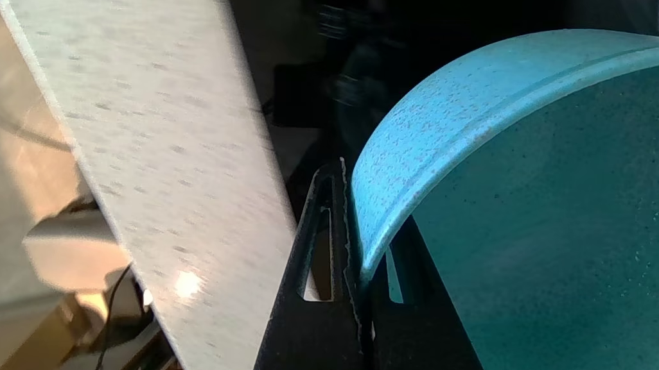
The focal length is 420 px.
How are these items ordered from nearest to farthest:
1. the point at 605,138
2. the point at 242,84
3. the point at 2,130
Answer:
1. the point at 605,138
2. the point at 242,84
3. the point at 2,130

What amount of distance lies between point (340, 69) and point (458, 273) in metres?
0.11

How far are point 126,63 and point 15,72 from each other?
3.432 ft

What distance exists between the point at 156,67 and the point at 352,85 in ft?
0.33

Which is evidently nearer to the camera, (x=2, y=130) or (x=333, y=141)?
(x=333, y=141)

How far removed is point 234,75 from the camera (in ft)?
0.70

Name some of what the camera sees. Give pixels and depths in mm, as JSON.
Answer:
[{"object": "teal bowl", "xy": [538, 214], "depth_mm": 178}]

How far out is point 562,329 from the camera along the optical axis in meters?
0.18

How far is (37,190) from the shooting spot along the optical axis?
1.08 m

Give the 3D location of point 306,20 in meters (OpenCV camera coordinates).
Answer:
(-0.011, -0.079, 0.203)

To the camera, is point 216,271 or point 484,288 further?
point 216,271

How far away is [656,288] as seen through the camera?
169 mm

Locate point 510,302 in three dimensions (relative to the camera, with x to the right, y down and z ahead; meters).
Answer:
(0.079, 0.051, 0.185)

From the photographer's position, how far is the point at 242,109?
0.722 ft

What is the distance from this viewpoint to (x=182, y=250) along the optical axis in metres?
0.25

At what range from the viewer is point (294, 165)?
0.23 m

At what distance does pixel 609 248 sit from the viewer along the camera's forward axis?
176 mm

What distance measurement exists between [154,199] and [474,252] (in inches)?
6.73
